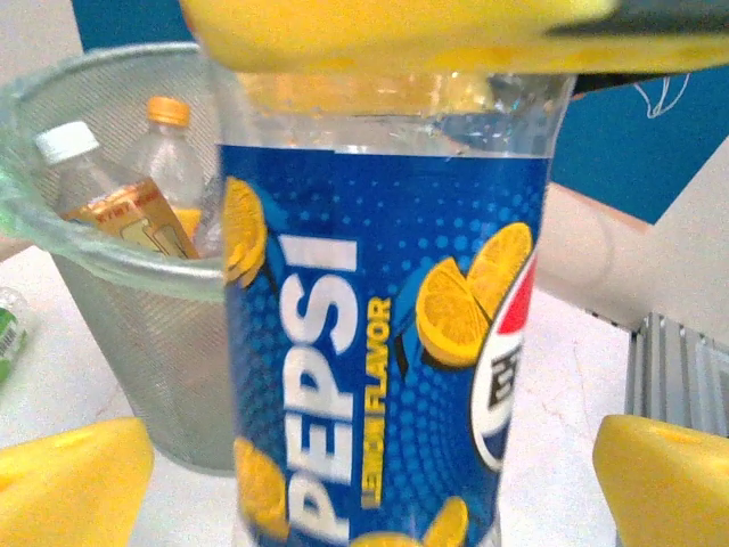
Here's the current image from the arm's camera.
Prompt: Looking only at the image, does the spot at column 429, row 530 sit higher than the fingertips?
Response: No.

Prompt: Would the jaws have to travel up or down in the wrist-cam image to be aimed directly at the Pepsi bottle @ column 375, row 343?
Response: Up.

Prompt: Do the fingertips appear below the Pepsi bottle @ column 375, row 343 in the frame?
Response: Yes.

